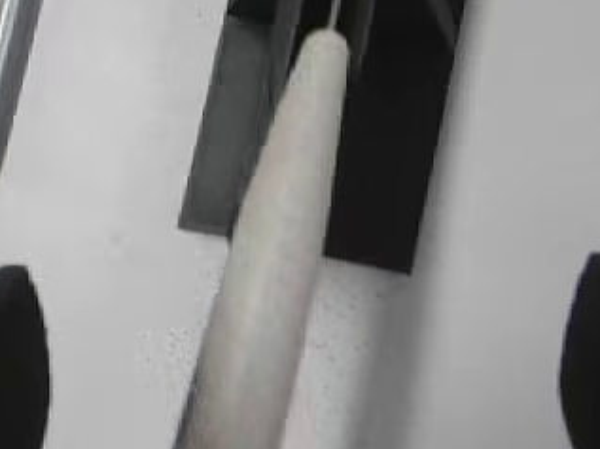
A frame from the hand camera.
Check whether the distance from the camera to the spot at 169,423 is below 40 cm.

yes

Range to the spot at 220,139?

Looks like 30.6 cm.

Give me the range from the camera to the black holder at 351,10.

I'd say 18.0 cm.

For this image, determine the depth of the handle at 277,233.

Somewhere near 16.5 cm.

Depth reading at the spot at 258,63?

Approximately 30.6 cm.

From where this photo was taken, how far away is the spot at 417,431?

30.9 cm or so.

